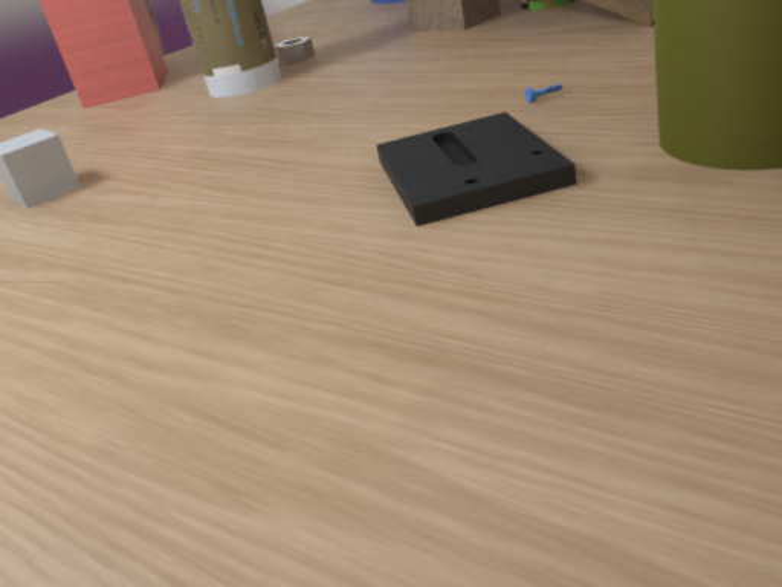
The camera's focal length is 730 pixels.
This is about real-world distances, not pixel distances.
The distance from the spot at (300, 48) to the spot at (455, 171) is 13.1 inches.
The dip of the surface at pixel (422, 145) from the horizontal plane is 0 deg.
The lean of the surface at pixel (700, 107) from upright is 2 deg.
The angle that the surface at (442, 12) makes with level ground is 90 deg.
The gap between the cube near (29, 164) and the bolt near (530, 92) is 9.6 inches.
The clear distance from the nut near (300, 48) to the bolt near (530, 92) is 10.1 inches.
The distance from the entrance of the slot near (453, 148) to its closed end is 0.2 inches.
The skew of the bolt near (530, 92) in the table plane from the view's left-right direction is 17 deg.
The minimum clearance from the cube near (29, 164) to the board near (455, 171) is 6.9 inches.
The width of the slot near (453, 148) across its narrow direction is 0.4 inches.
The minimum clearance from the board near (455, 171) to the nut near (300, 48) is 10.8 inches.
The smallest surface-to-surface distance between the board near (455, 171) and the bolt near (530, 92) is 1.3 inches.
